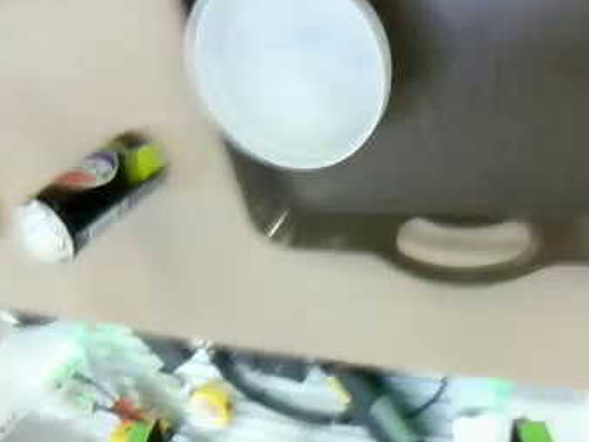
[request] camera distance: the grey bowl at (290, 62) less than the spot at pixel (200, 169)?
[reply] yes
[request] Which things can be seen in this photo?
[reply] A white round dish, a dark tray with a handle, a dark can or bottle, a pale tabletop, and some cables and clutter.
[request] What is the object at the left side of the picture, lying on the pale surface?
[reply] A dark can or small bottle
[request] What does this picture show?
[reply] A blurry view from above of a pale tabletop with a white round dish over a dark tray, a dark can or bottle lying nearby, and a clutter of cables and other items beyond the table's edge.
